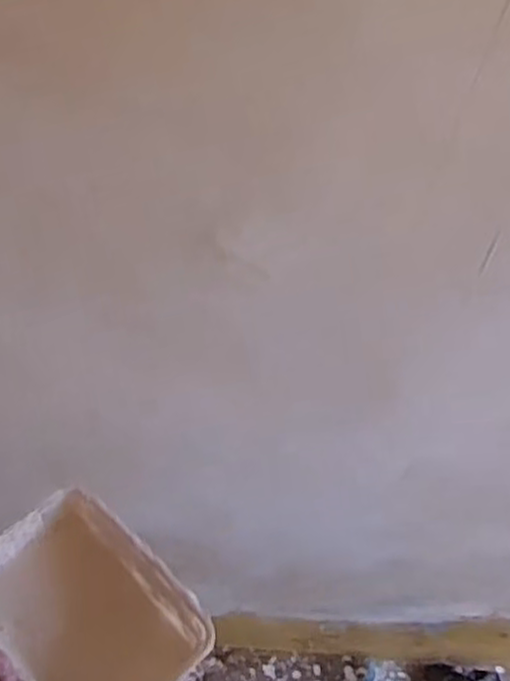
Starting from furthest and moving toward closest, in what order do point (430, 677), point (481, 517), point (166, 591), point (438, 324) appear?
1. point (430, 677)
2. point (481, 517)
3. point (438, 324)
4. point (166, 591)

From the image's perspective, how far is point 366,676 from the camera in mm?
1415

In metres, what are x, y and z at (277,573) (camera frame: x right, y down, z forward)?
(0.032, 0.335, 1.059)

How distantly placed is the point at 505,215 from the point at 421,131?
0.104 meters

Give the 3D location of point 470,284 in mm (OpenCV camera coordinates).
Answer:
(159, -41, 559)

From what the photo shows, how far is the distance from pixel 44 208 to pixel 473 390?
42.7 centimetres

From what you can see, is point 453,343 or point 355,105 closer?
point 355,105

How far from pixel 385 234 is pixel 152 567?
288mm

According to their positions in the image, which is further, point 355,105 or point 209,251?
point 209,251

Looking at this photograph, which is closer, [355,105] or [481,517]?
[355,105]

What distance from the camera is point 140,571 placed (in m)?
0.541

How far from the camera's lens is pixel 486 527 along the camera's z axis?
3.061 feet

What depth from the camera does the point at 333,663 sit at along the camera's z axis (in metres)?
1.417

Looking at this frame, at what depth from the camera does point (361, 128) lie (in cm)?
43.0

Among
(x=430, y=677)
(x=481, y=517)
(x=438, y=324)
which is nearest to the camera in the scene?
(x=438, y=324)

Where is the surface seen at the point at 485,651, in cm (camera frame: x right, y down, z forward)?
(45.3, 61.1, 146.4)

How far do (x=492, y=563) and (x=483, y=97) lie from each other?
748mm

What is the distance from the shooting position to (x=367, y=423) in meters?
0.766

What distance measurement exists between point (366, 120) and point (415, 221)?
96 millimetres

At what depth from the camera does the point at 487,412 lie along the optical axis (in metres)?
0.749

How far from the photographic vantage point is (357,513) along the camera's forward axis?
36.32 inches

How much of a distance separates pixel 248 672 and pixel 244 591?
1.202 ft

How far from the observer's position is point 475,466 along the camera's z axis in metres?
0.833
